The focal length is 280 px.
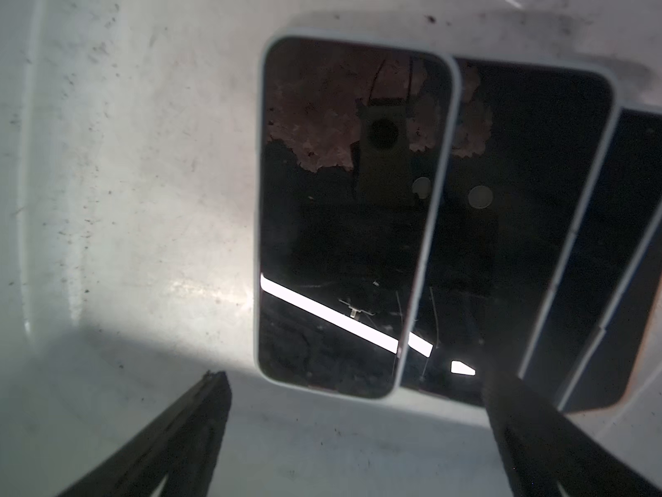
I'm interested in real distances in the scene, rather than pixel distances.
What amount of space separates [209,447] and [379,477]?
5.32 inches

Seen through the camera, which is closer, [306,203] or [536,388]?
[306,203]

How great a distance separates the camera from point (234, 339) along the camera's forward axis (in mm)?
160

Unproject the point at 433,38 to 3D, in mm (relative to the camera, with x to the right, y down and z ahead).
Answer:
(43, -81, 108)

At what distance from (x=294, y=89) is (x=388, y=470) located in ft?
0.70

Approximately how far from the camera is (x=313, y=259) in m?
0.13

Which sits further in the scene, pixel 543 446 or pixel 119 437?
pixel 119 437

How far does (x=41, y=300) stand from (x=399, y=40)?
0.19 meters

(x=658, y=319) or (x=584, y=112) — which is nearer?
(x=584, y=112)

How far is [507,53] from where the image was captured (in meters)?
0.11

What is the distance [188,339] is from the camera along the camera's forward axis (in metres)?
0.16

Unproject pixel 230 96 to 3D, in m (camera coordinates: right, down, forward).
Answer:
(-0.041, -0.059, 0.116)

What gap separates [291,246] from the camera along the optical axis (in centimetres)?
12.6

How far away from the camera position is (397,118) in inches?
4.17

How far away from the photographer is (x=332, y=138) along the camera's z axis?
11.0cm

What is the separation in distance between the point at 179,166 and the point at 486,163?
13.1cm

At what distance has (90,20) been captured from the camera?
10.3 cm

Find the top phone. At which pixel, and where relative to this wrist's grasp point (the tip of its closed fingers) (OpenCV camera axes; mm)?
(351,215), offset (1, -60, 23)
